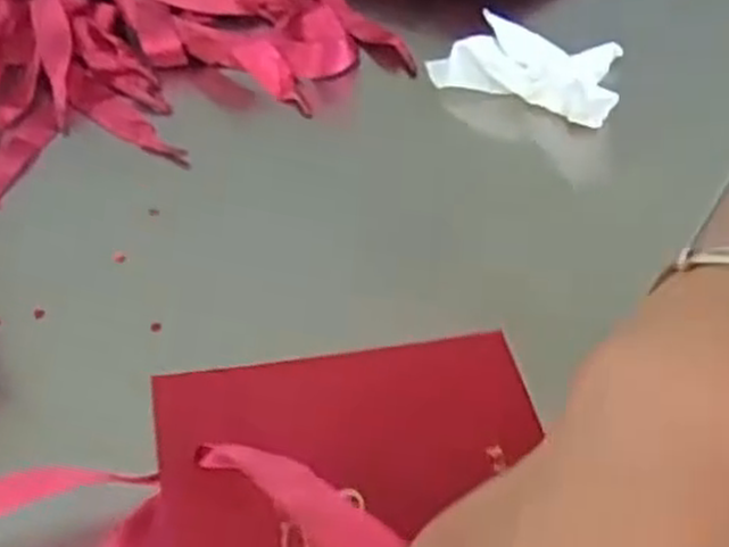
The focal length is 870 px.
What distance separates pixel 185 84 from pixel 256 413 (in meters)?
0.26

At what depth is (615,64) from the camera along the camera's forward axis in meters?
0.50

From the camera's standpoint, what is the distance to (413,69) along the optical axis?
0.50 meters

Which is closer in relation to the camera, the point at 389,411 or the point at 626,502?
the point at 626,502

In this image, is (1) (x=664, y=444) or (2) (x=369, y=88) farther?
(2) (x=369, y=88)

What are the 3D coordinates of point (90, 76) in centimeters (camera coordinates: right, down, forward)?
(-15.4, -11.2, 49.8)

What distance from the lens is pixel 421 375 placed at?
339 mm

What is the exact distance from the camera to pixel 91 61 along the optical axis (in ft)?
1.64

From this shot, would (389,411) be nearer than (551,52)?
Yes

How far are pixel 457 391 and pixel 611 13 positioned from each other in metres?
0.35

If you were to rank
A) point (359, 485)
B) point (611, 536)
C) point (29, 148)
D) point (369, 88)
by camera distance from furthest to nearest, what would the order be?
point (369, 88)
point (29, 148)
point (359, 485)
point (611, 536)

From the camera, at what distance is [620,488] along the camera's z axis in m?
0.21

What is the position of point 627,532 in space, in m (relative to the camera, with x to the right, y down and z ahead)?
(0.061, 0.060, 0.200)

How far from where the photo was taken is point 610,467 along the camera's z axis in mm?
209

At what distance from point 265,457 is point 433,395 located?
0.07 metres

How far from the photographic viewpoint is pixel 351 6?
0.56 meters

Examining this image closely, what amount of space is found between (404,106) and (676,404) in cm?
34.2

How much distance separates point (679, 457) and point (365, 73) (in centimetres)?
35.5

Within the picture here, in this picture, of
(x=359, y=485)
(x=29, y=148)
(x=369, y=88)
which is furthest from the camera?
(x=369, y=88)

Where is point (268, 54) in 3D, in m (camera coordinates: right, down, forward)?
(-0.053, -0.123, 0.487)

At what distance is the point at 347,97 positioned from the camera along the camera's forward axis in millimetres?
522

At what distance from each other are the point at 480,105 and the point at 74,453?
0.919 feet

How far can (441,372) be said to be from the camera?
1.117ft
